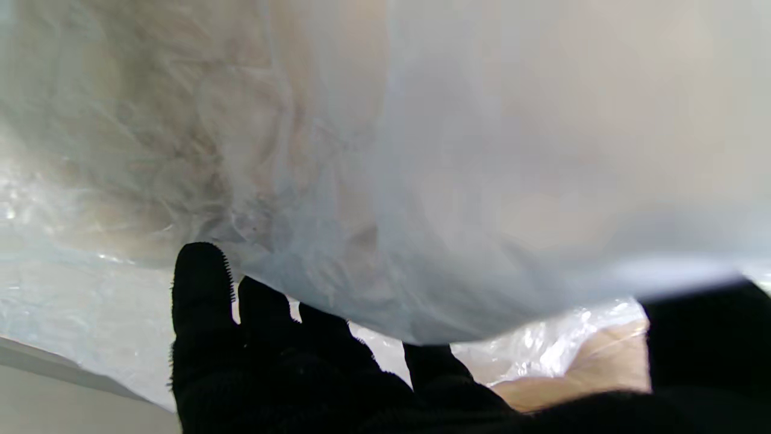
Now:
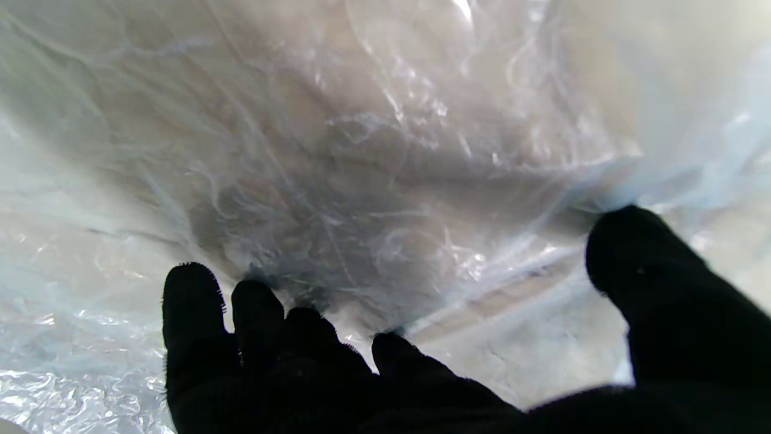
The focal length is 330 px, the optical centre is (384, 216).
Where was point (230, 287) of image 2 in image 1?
[171, 249]
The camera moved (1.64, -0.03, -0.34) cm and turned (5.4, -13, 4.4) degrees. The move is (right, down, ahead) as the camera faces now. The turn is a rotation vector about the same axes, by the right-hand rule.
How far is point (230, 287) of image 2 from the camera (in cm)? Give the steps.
Match in image 1: (171, 249)
Lens distortion: small
Without the rotation = (171, 249) rotated by (-5.4, 13, -4.4) degrees = (266, 288)
Shift in x = 266 - 230 = 36 px
Pixels from centre = 266 - 384 = -118 px
Depth = (focal length * move right - pixels from centre * move ahead) / shift = (330 * 1.64 - (-118) * (-0.34)) / 36 = (541.2 - 40.12) / 36 = 501.08 / 36 = 13.9 cm
